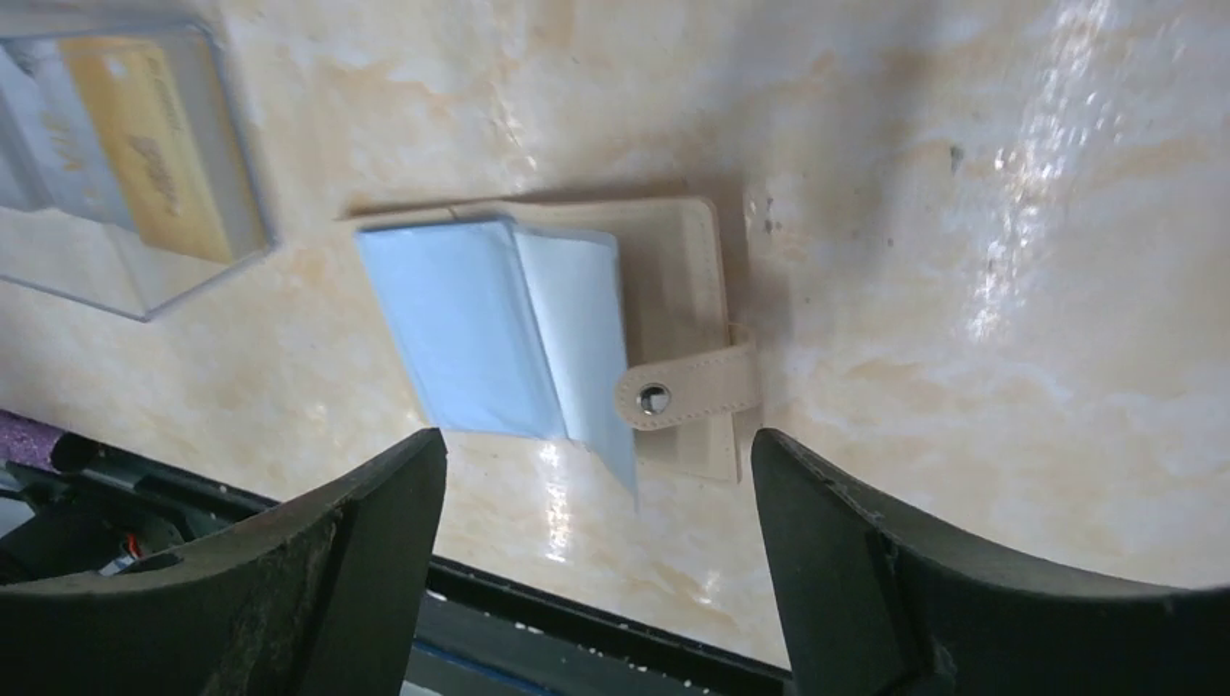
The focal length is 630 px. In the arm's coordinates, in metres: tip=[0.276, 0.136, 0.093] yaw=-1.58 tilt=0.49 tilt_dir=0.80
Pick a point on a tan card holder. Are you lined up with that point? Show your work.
Tan card holder: at (689, 384)
Where the gripper would land: (640, 375)
Error right in the image ≈ 0.012 m
Error up in the image ≈ -0.003 m
Image right, in the arm's axes = (cos(yaw), sin(yaw)) = (cos(-1.58), sin(-1.58)) = (-0.009, -1.000)
Image up, in the arm's axes = (-sin(yaw), cos(yaw)) = (1.000, -0.009)
Move = error right × image right + error up × image up = 0.012 × (-0.009, -1.000) + (-0.003) × (1.000, -0.009) = (-0.003, -0.012) m
Goal = tip + move = (0.276, 0.136) + (-0.003, -0.012) = (0.273, 0.124) m
Length of the move = √((-0.003)² + (-0.012)²) = 0.012 m
Lined up (within 0.02 m)? 0.012 < 0.02, so yes
